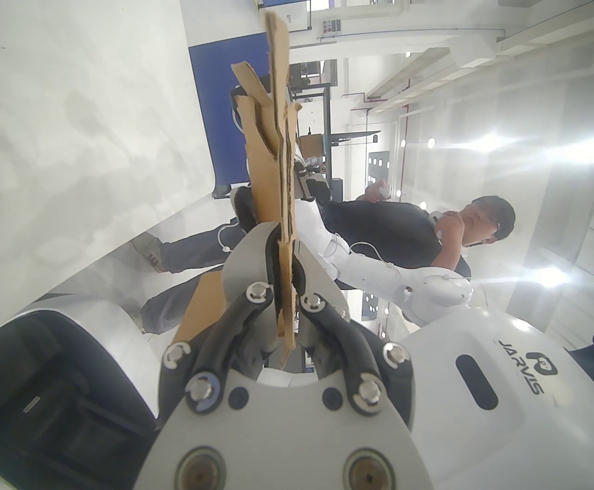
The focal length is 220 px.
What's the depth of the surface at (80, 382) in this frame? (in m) I'd say 0.54 meters.
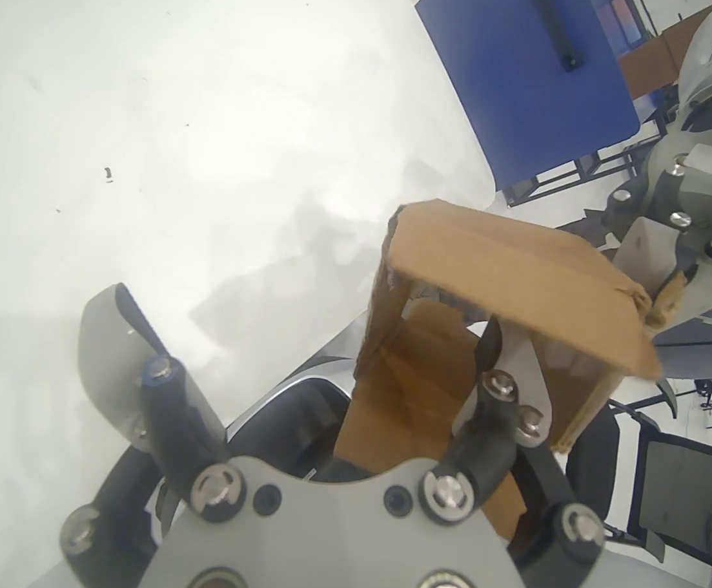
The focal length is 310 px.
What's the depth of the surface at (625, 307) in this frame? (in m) I'd say 0.09 meters.
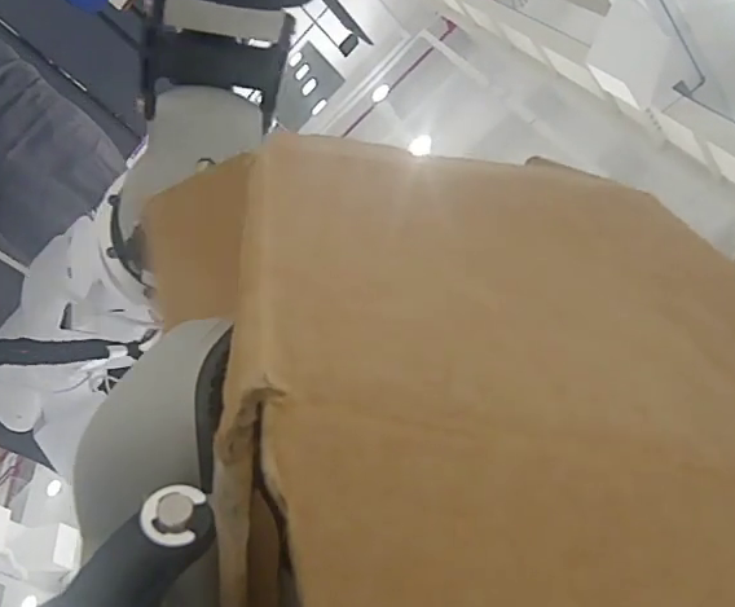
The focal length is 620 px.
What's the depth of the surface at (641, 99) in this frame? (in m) I'd say 5.77 meters.
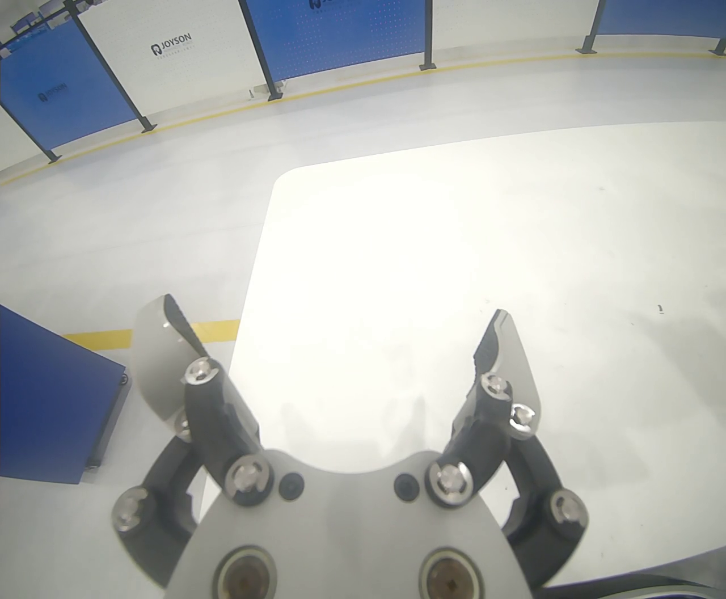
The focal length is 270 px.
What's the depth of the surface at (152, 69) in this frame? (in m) I'd say 2.50 meters.
